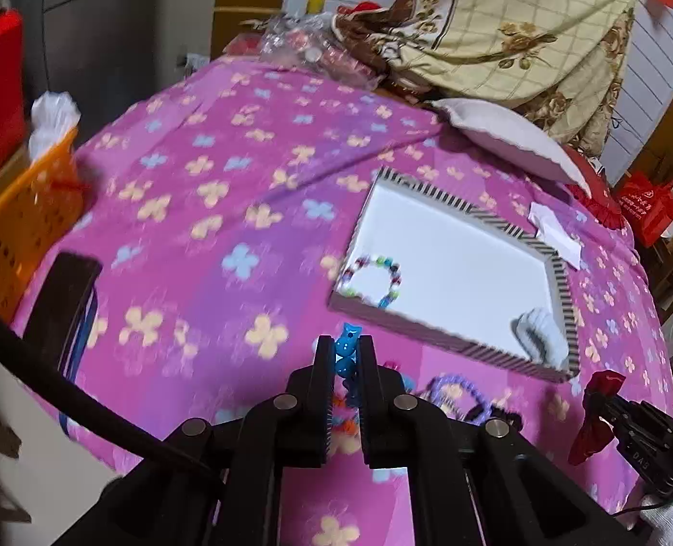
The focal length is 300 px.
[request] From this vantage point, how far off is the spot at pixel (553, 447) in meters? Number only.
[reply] 0.241
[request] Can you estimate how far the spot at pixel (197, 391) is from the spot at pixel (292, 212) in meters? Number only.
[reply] 0.237
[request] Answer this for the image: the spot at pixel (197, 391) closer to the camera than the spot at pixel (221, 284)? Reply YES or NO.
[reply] YES
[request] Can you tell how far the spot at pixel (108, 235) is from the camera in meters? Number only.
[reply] 0.279
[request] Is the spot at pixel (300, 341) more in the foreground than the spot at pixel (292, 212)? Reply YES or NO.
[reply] YES
